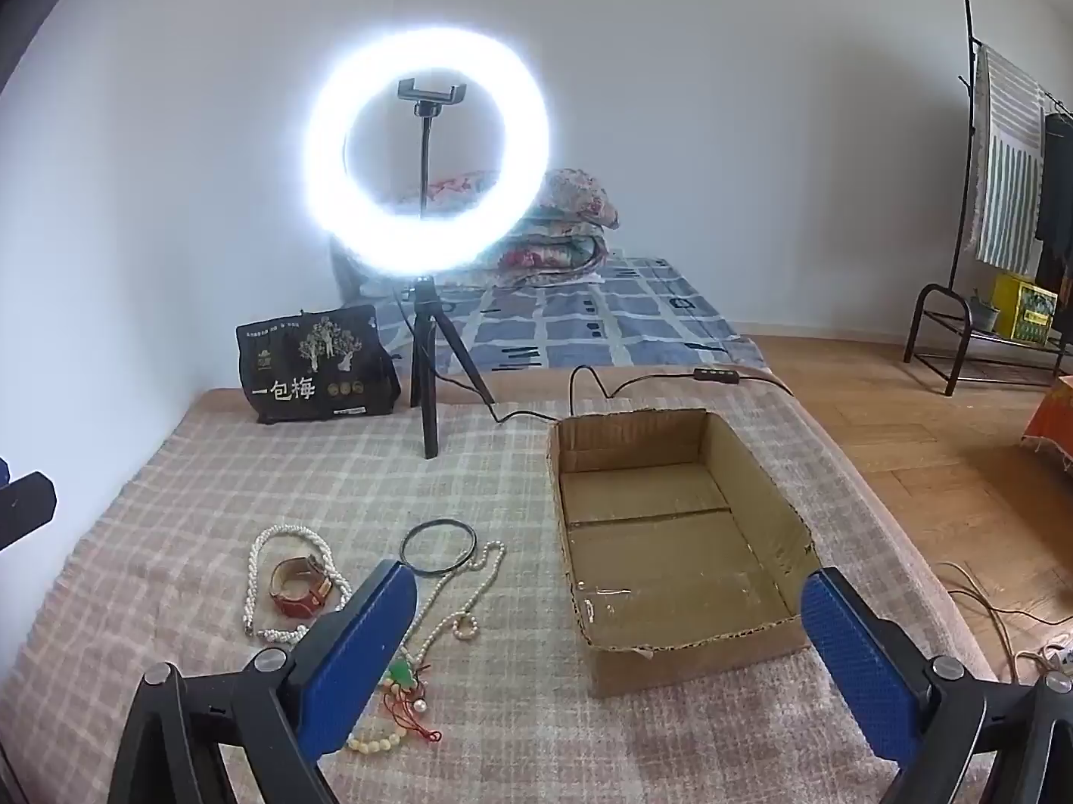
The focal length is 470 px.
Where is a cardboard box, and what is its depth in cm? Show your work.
Pixel: (686, 556)
Edge pixels: (565, 561), (797, 514)
Apparent size = sqrt((797 - 565)^2 + (561 - 514)^2) = 237 px
True size: about 19.0 cm
Depth = focal length * true size / apparent size = 470 * 19.0 / 237 = 37.7 cm
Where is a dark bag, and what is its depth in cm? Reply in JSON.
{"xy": [308, 364], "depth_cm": 53.5}
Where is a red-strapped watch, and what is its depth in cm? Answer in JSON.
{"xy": [296, 569], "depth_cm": 33.3}
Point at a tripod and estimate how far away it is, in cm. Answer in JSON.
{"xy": [430, 313], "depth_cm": 50.2}
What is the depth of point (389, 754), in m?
0.217
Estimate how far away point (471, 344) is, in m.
0.847
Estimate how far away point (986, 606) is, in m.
0.637
